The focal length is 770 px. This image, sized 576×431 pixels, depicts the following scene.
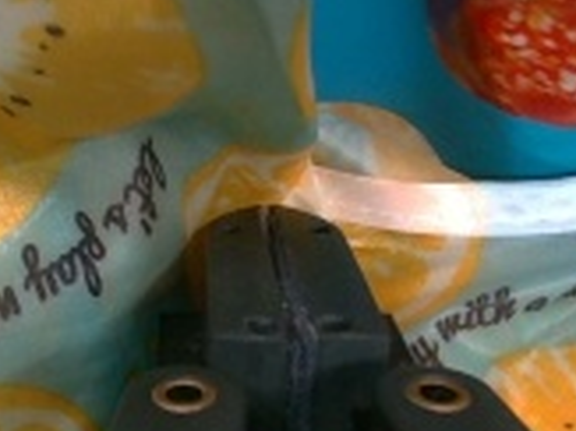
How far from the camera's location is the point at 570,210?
136 millimetres

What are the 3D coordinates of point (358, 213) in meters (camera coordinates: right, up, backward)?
(0.011, 0.000, -0.124)

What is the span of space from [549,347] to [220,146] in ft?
0.238

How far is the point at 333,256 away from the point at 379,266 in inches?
1.28

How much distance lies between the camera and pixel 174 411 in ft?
0.215

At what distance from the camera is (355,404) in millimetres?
80

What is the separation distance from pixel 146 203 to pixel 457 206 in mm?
58

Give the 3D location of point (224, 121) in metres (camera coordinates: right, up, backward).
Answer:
(-0.008, 0.012, -0.097)

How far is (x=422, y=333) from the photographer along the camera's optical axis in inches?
5.17

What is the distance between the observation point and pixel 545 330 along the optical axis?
138mm

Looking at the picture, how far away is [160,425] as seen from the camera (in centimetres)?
6.4

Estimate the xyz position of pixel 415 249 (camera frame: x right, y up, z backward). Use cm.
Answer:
(2.0, -0.5, -12.7)

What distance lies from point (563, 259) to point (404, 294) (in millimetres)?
30

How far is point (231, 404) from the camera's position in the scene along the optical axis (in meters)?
0.067

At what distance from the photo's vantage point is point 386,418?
70 mm

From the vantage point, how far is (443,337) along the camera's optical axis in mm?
133
